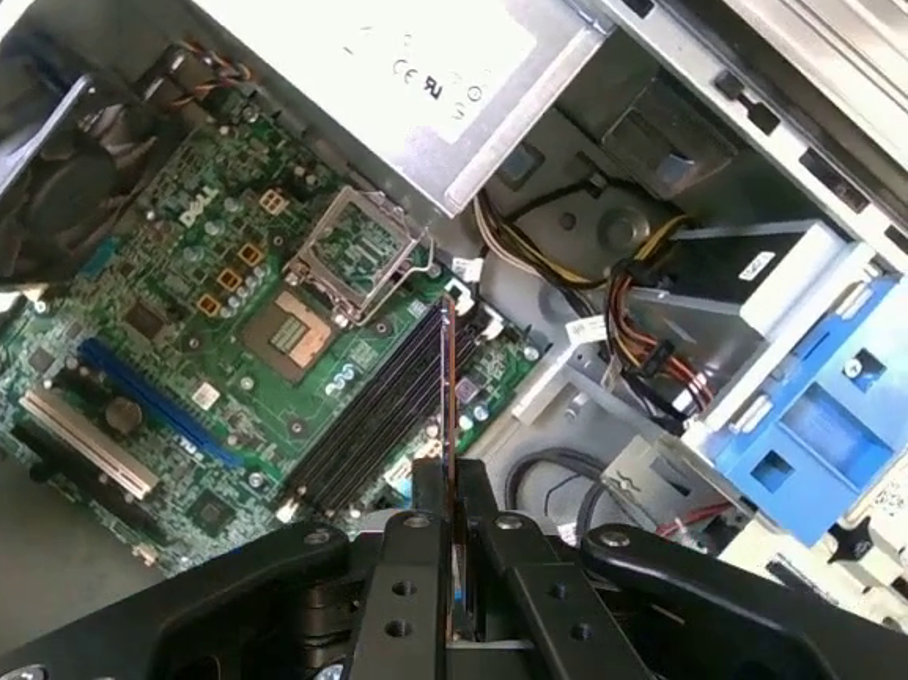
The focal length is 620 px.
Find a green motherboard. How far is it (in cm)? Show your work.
Pixel: (186, 317)
Edge pixels: (82, 503), (336, 174)
Apparent size = sqrt((336 - 82)**2 + (503 - 174)**2) = 416 px
Actual size ~ 24.0 cm
Depth = focal length * actual size / apparent size = 620 * 24.0 / 416 = 35.8 cm
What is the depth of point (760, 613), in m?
0.085
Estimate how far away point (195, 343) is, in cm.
35.1
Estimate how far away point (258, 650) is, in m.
0.098
